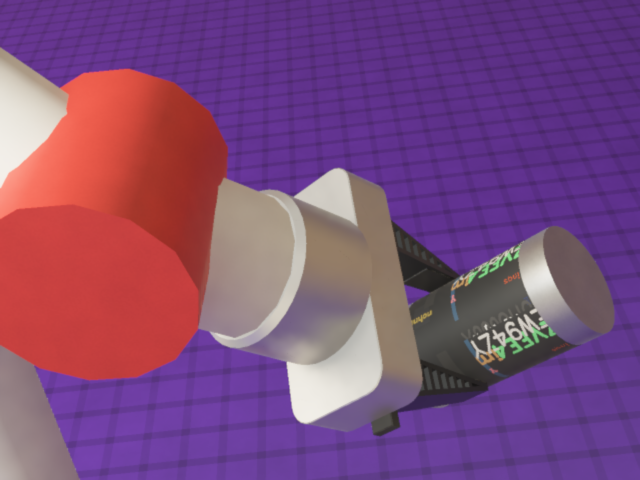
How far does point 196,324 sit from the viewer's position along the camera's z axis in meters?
0.330

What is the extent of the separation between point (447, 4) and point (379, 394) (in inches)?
54.10

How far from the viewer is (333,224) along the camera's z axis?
0.406 meters

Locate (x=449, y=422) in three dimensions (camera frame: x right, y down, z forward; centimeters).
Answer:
(13.0, 18.4, 91.3)

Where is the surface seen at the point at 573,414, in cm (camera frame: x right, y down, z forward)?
(25.2, 17.4, 90.2)

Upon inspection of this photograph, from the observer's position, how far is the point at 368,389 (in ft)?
1.293

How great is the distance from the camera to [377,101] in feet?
4.658

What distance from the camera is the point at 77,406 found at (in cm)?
98.9

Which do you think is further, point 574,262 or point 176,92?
point 574,262

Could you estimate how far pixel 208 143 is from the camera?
1.210ft

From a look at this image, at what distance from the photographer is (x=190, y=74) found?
1564 mm

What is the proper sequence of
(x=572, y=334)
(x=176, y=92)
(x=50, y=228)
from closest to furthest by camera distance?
(x=50, y=228) < (x=176, y=92) < (x=572, y=334)

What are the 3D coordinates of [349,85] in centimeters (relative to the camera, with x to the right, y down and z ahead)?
(4.8, -25.1, 146.9)

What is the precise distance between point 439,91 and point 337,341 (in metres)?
1.069

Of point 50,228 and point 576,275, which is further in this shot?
point 576,275

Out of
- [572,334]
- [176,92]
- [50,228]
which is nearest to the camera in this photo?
[50,228]

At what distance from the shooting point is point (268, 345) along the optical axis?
39.3 cm

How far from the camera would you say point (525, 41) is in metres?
1.516

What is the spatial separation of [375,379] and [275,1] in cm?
146.8

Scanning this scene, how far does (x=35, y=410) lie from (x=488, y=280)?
0.282 metres

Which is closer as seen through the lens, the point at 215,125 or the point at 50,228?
the point at 50,228

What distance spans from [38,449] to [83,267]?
0.284m

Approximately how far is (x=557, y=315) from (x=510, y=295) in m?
0.025
